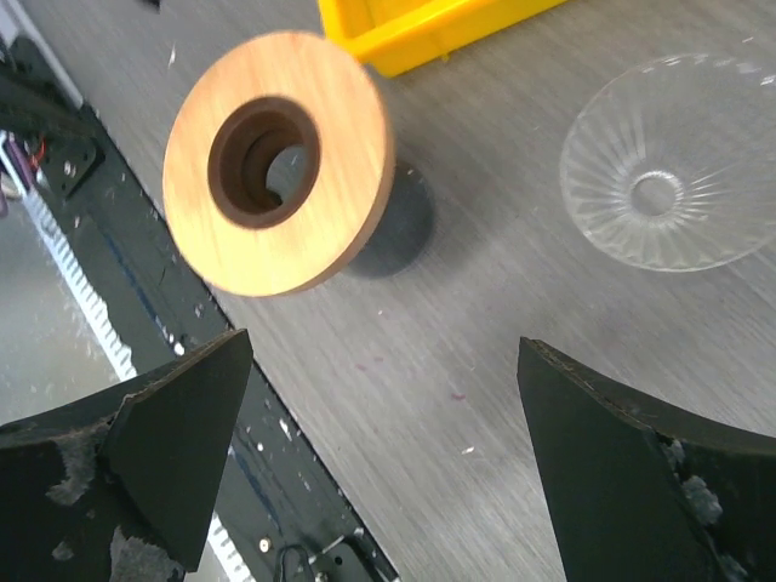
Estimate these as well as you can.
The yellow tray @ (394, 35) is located 21 cm from the end effector's fingertips.
